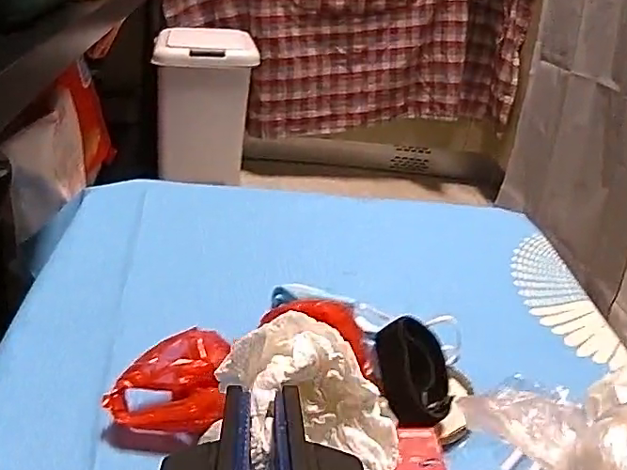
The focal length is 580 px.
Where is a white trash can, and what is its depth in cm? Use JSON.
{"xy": [203, 63], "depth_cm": 97.9}
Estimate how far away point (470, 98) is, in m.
1.247
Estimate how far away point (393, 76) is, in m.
1.235
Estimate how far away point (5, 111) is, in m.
0.375
